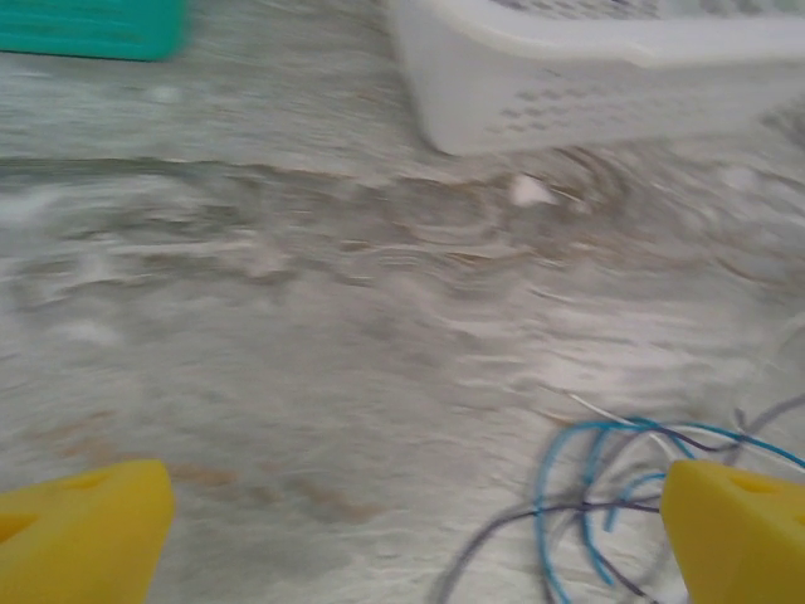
Sliding the teal basket near (138, 30) straight sideways out of the frame, which way is the shorter trip, right or left?
Left
Poking the teal basket near (138, 30) so it moves away from the image's vertical centre line: right or left side?
Right
